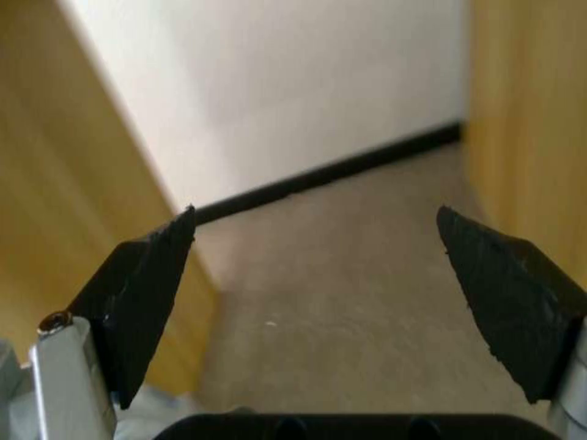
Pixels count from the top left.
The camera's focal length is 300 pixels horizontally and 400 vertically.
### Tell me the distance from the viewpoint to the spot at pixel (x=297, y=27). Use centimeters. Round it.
Around 69 cm.

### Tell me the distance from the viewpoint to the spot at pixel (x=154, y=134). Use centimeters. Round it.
Around 84 cm.

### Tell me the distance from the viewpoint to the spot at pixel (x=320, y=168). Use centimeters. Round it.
Around 86 cm.

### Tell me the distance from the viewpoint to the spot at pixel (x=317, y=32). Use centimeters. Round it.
Around 69 cm.

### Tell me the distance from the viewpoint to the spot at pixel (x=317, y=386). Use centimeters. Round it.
Around 53 cm.

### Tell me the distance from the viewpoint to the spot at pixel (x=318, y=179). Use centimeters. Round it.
Around 87 cm.

